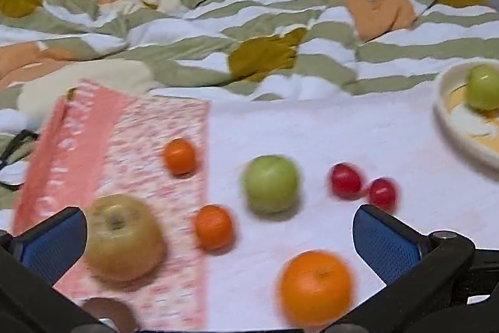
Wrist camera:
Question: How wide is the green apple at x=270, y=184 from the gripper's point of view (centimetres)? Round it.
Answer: Around 5cm across.

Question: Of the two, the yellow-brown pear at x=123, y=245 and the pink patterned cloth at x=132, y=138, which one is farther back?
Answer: The pink patterned cloth, it's more distant.

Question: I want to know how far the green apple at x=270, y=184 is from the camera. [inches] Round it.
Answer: Maybe 14in.

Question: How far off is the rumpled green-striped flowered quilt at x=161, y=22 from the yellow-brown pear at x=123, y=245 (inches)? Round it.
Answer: Estimated: 31in.

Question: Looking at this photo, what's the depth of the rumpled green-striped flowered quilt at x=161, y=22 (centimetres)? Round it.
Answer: The rumpled green-striped flowered quilt at x=161, y=22 sits about 102cm away.

